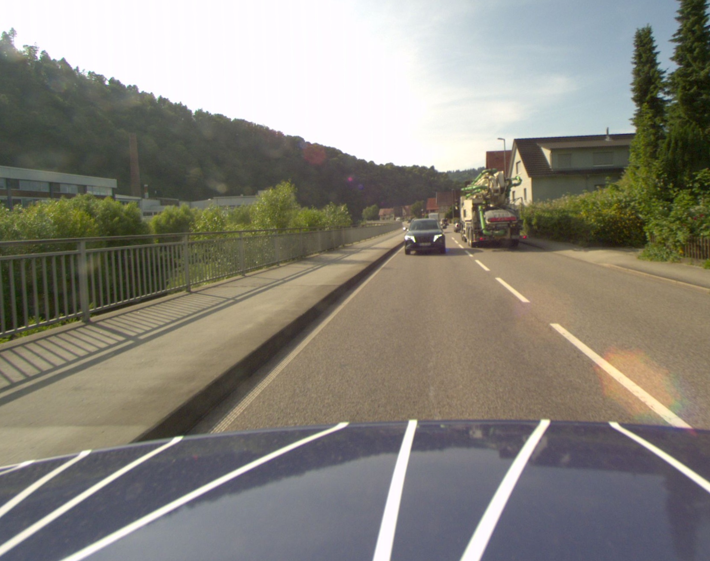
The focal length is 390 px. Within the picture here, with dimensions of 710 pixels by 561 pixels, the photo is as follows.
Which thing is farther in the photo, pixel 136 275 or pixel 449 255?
pixel 449 255

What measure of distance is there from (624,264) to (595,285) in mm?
3751

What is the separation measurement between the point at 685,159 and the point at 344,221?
639 inches

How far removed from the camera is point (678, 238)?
30.2ft

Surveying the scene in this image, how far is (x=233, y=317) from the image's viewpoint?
269 inches

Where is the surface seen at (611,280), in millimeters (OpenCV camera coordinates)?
(6500, 35, 9111)

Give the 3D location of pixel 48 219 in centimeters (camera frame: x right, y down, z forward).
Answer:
(-2304, -493, 3359)

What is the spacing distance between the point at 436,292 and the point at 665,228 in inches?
272

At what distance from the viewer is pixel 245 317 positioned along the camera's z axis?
22.5 ft

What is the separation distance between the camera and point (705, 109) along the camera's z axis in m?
19.5

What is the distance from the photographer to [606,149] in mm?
31644

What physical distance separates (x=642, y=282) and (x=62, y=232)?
132 ft

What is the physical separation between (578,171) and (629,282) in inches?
1138

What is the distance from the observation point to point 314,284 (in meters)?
9.96

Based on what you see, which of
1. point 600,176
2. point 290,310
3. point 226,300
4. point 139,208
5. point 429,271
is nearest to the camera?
point 290,310

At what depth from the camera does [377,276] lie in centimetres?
1209

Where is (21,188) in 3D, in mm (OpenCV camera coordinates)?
(-44515, -13076, 59553)

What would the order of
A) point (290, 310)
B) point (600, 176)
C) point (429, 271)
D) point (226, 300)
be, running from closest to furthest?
1. point (290, 310)
2. point (226, 300)
3. point (429, 271)
4. point (600, 176)

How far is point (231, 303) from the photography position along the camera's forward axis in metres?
8.12

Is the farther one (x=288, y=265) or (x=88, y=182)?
(x=88, y=182)

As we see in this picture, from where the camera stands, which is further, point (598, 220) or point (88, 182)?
point (88, 182)

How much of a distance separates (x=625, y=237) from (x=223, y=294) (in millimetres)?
15217

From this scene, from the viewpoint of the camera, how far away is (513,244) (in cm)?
1742
